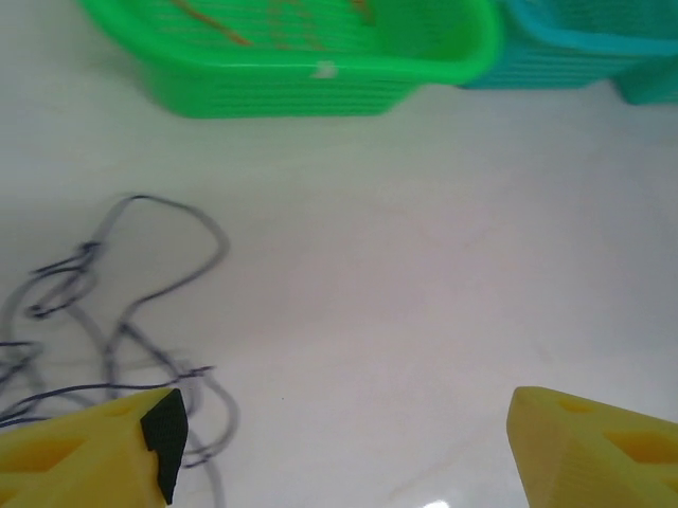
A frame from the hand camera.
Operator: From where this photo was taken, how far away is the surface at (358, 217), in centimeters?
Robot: 31.2 cm
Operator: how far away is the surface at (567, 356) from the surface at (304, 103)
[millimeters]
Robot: 291 mm
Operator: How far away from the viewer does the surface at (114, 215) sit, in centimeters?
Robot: 24.8 cm
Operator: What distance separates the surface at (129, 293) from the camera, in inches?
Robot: 9.3 in
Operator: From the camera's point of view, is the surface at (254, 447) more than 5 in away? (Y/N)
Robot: Y
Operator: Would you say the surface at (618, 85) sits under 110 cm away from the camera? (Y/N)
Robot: Y
